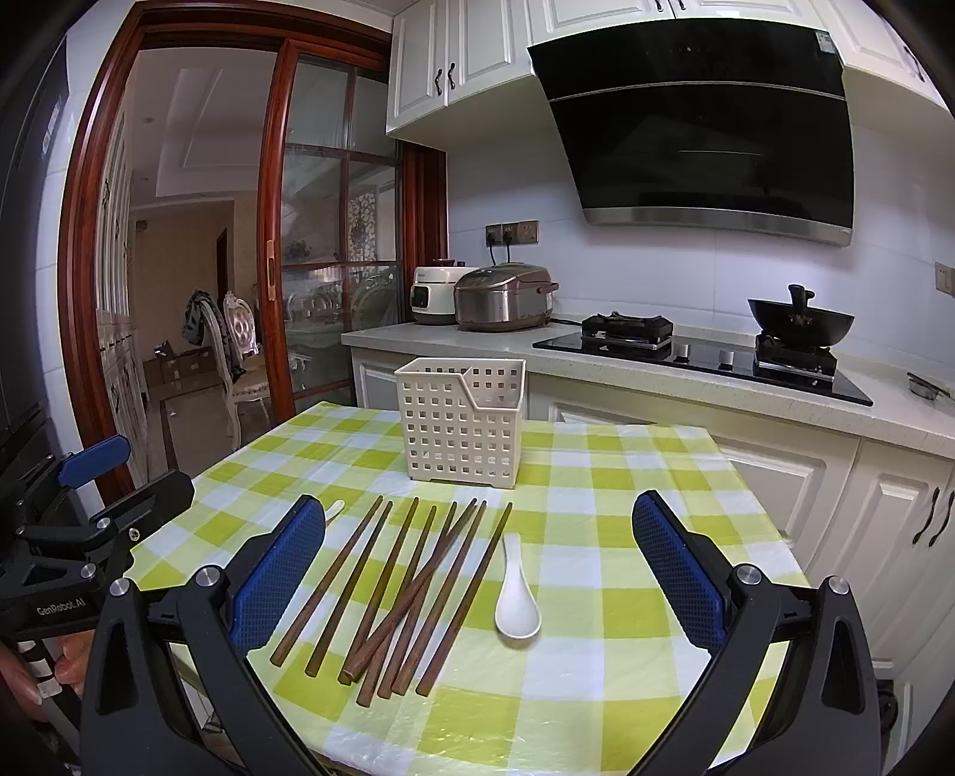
Compute the depth of the basket at <462, 407> in camera coordinates. Give it in cm.
42.5 cm
the basket at <462, 407> how wide
Give it in cm.
14.4 cm
What's the z-distance of the spoon at <515, 612> from the camera? Give it in cm.
25.1 cm
